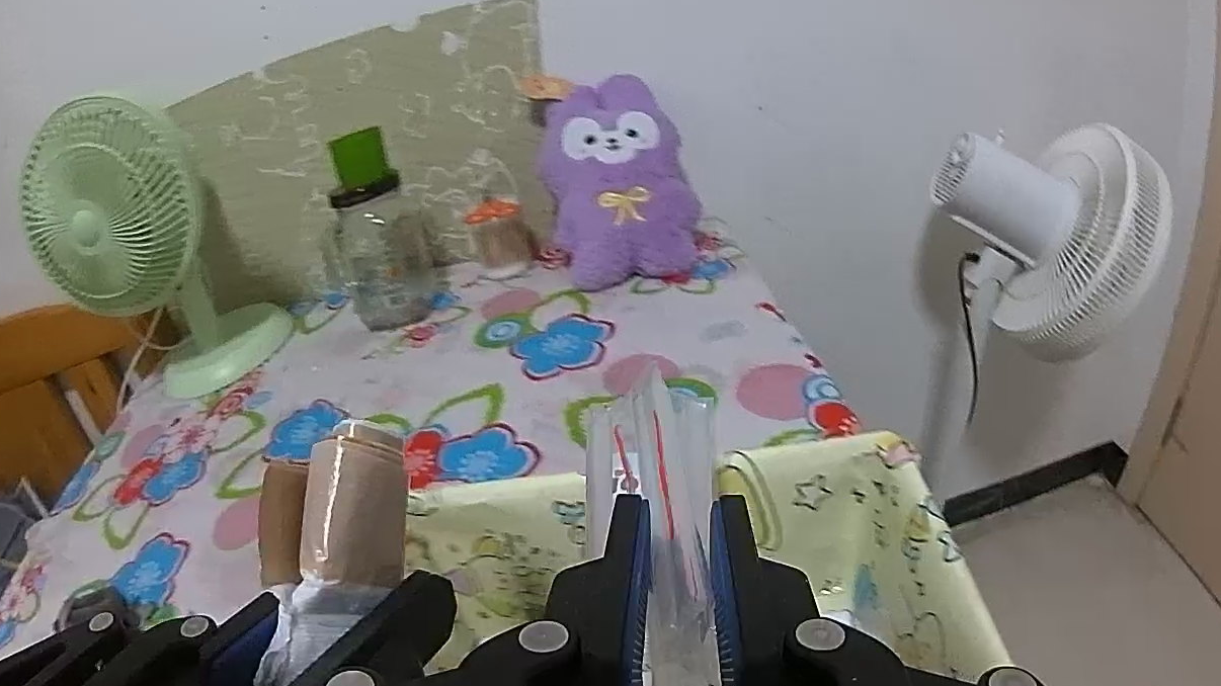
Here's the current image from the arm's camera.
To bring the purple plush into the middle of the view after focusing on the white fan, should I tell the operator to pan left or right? left
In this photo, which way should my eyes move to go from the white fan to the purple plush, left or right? left
